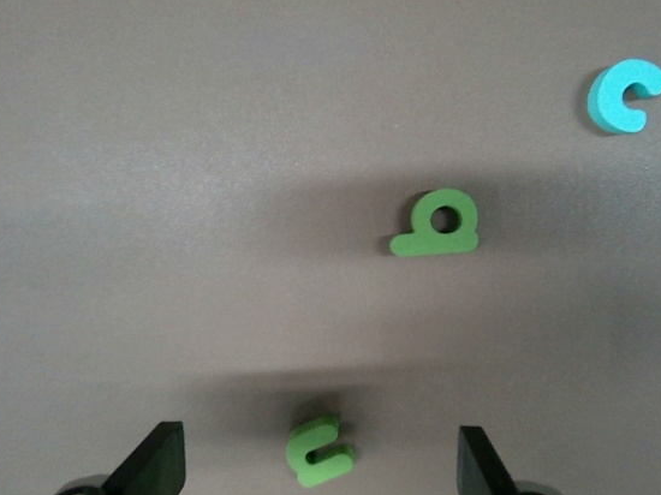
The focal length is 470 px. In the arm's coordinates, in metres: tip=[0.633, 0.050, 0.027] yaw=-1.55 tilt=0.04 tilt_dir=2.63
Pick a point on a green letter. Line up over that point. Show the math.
Green letter: pixel (317, 449)
Where the gripper would land: (326, 419)
Error right in the image ~ -0.004 m
Error up in the image ~ -0.016 m
Image right, in the arm's axes = (cos(yaw), sin(yaw)) = (cos(-1.55), sin(-1.55)) = (0.021, -1.000)
Image up, in the arm's axes = (-sin(yaw), cos(yaw)) = (1.000, 0.021)
Move = error right * image right + error up * image up = -0.004 * (0.021, -1.000) + (-0.016) * (1.000, 0.021) = (-0.016, 0.004) m
Target = tip + move = (0.633, 0.050) + (-0.016, 0.004) = (0.617, 0.054) m
Length of the move = sqrt((-0.016)**2 + 0.004**2) = 0.016 m
Lined up before the move (within 0.02 m)? 0.016 < 0.02, so yes
